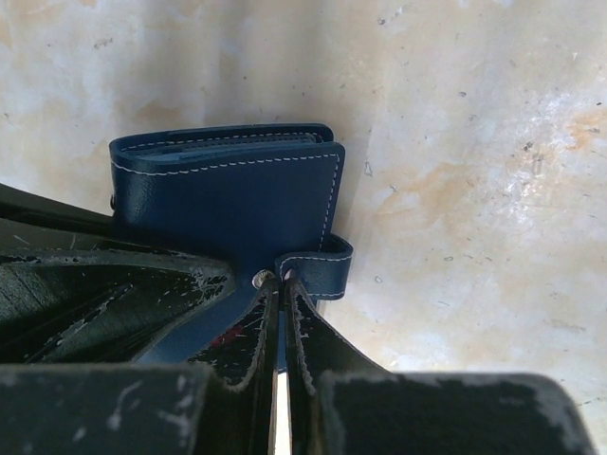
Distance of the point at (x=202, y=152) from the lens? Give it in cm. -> 11.9
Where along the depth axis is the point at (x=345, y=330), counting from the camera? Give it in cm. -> 18.2
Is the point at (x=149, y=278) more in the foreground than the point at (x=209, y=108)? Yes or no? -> yes
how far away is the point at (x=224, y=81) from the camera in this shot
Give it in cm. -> 15.3
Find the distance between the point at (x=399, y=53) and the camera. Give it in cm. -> 13.8
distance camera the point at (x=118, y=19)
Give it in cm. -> 15.3
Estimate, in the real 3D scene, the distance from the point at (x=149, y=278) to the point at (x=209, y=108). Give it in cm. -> 7.3
